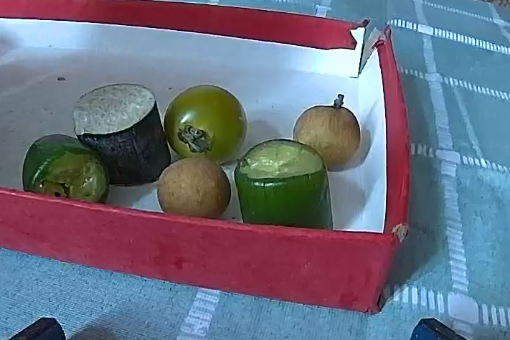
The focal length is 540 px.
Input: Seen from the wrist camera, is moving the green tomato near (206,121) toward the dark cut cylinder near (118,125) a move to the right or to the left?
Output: left
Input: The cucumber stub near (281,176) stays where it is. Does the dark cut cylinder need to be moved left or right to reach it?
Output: right
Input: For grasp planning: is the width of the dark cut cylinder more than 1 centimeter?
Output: yes
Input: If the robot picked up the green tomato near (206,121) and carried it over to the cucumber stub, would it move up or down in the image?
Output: down
